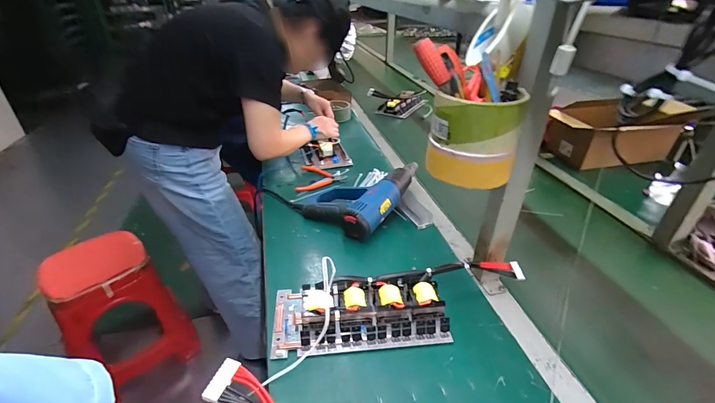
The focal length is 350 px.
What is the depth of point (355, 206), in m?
0.844
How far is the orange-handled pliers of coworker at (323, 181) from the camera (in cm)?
100.6
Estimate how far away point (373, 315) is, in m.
0.568
